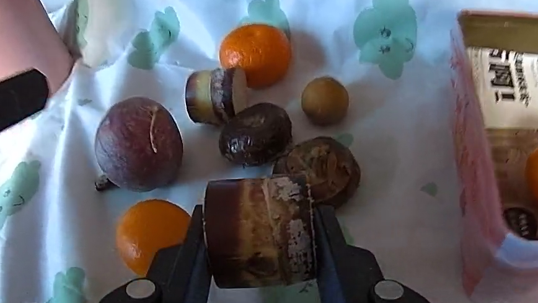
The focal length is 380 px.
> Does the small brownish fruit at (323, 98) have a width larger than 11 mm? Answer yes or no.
yes
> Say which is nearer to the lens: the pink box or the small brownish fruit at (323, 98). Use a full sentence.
In this photo, of the pink box and the small brownish fruit at (323, 98), the one closer to the camera is the pink box.
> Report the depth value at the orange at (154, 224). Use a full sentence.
Looking through the camera, the orange at (154, 224) is about 152 mm away.
